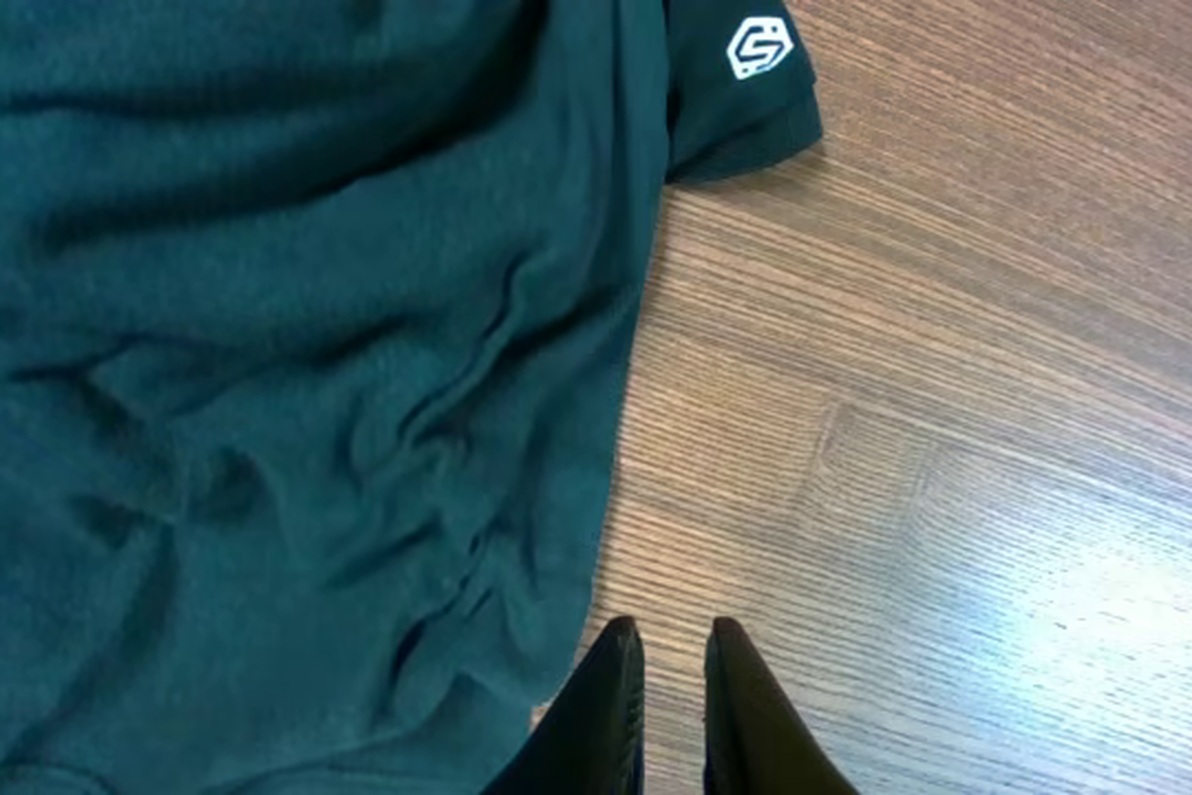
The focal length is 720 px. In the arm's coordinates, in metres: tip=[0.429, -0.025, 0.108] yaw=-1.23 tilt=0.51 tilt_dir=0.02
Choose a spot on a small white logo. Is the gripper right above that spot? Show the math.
Small white logo: at (760, 45)
Spot straight below the gripper: (610, 525)
Gap right in the image ≈ 0.038 m
Gap up in the image ≈ 0.135 m
Image right, in the arm's axes = (cos(yaw), sin(yaw)) = (cos(-1.23), sin(-1.23)) = (0.334, -0.942)
Image up, in the arm's axes = (-sin(yaw), cos(yaw)) = (0.942, 0.334)
Move = gap right × image right + gap up × image up = 0.038 × (0.334, -0.942) + 0.135 × (0.942, 0.334) = (0.140, 0.009) m
New position = tip + move = (0.429, -0.025) + (0.140, 0.009) = (0.569, -0.016) m
Distance to move = √(0.140² + 0.009²) = 0.140 m
Lined up (within 0.02 m)? 0.140 ≥ 0.02, so no
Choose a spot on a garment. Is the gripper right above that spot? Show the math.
Garment: at (318, 191)
Spot straight below the gripper: (610, 525)
Gap right in the image ≈ -0.063 m
Gap up in the image ≈ 0.076 m
Image right, in the arm's axes = (cos(yaw), sin(yaw)) = (cos(-1.23), sin(-1.23)) = (0.334, -0.942)
Image up, in the arm's axes = (-sin(yaw), cos(yaw)) = (0.942, 0.334)
Move = gap right × image right + gap up × image up = -0.063 × (0.334, -0.942) + 0.076 × (0.942, 0.334) = (0.051, 0.085) m
New position = tip + move = (0.429, -0.025) + (0.051, 0.085) = (0.480, 0.060) m
Distance to move = √(0.051² + 0.085²) = 0.099 m
Lined up (within 0.02 m)? 0.099 ≥ 0.02, so no
